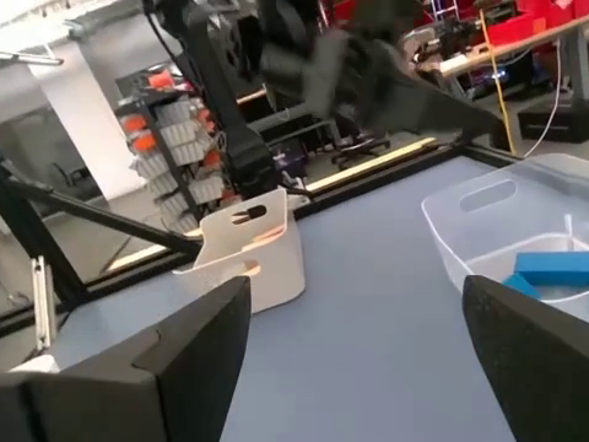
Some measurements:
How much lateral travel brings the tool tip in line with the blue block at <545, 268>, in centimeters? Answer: 17.7 centimeters right, approximately.
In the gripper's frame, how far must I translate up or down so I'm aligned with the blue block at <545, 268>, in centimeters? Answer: Go 9.4 centimeters down.
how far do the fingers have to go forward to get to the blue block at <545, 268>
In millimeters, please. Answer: The blue block at <545, 268>: 196 millimeters.
